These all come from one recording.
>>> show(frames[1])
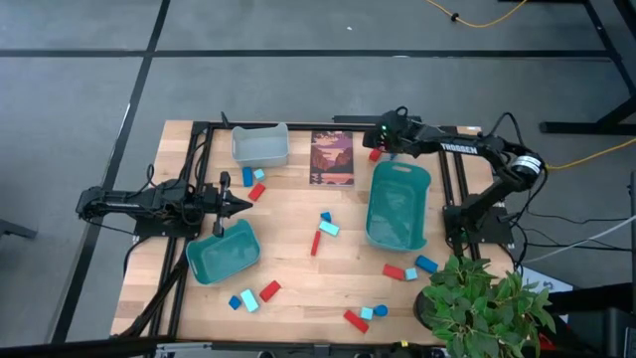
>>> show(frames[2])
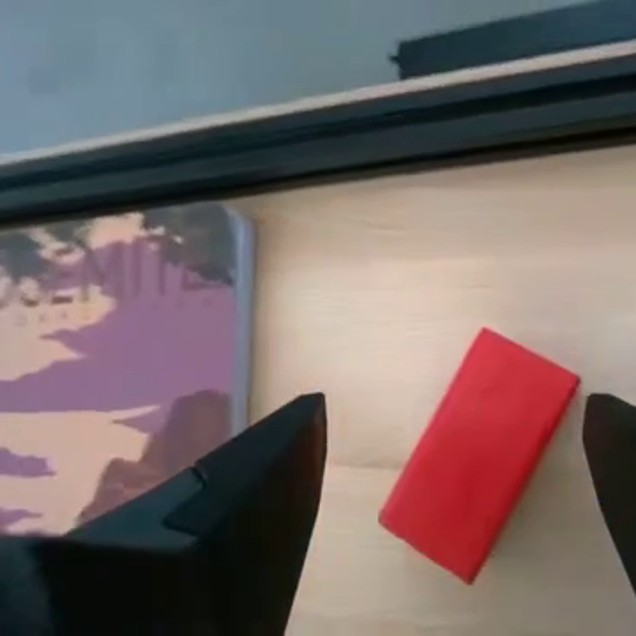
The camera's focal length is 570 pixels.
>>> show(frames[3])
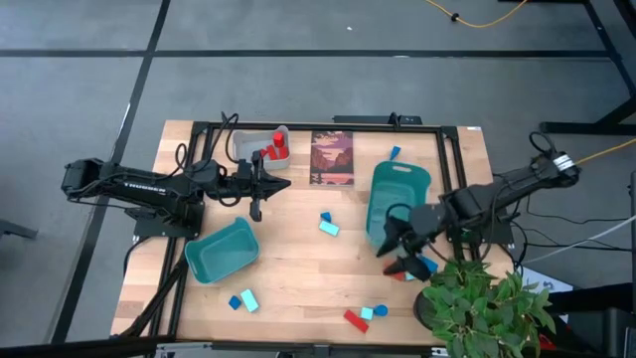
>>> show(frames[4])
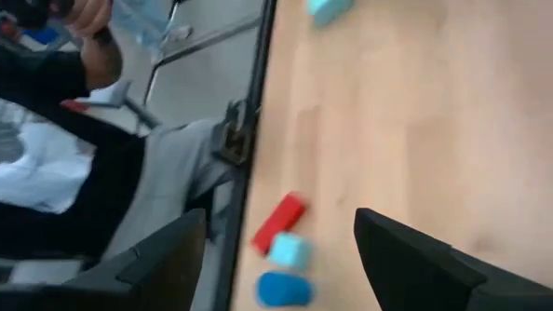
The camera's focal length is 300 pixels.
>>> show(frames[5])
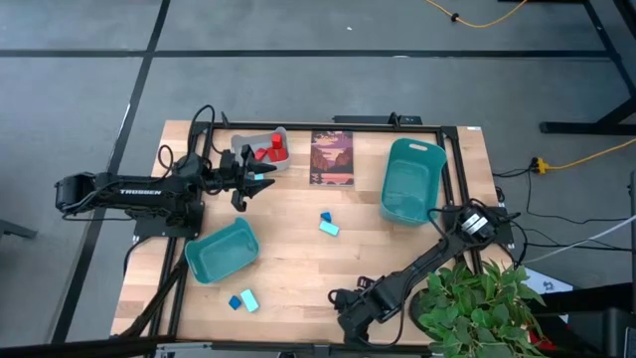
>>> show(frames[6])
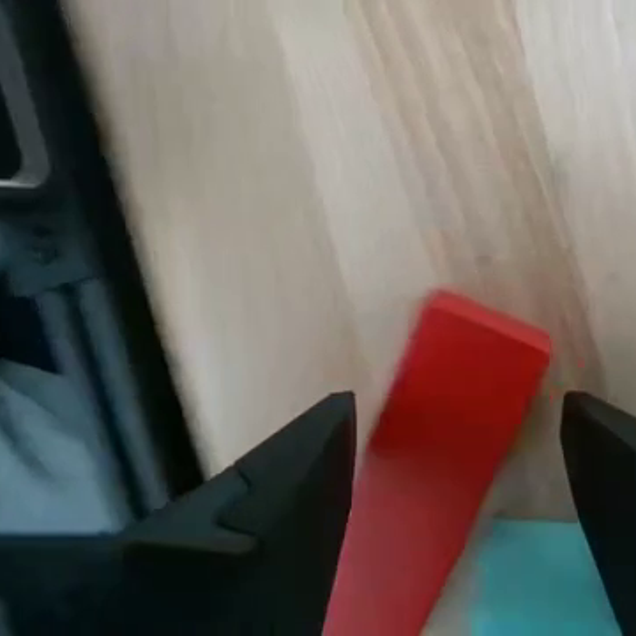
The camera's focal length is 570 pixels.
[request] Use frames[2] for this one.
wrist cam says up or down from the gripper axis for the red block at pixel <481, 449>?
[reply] Down.
